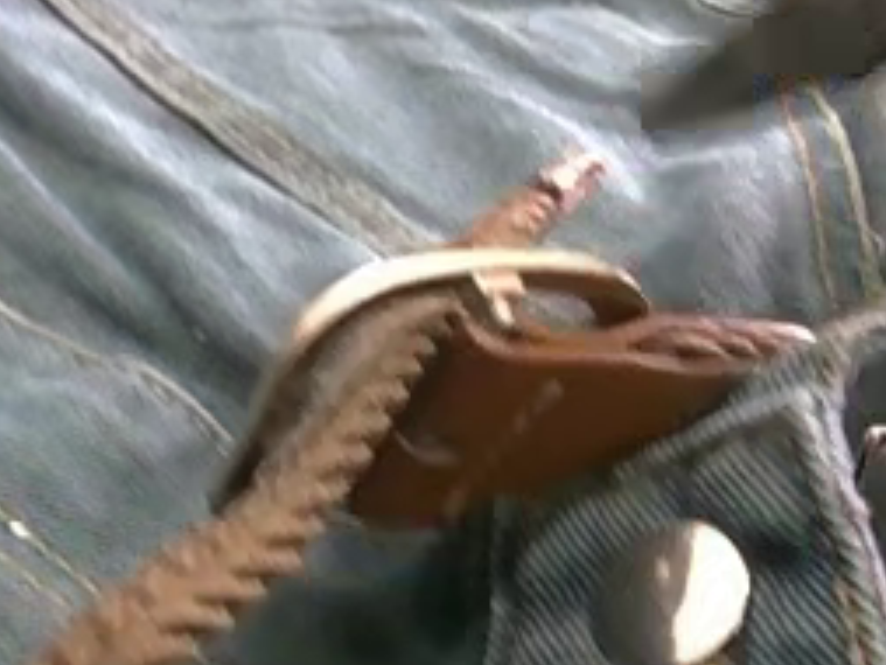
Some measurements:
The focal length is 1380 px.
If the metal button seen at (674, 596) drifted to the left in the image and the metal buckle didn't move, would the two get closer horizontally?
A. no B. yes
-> B. yes
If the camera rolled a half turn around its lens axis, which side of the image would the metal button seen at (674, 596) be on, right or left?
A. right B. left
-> B. left
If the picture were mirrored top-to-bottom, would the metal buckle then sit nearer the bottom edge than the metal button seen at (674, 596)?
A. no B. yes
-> B. yes
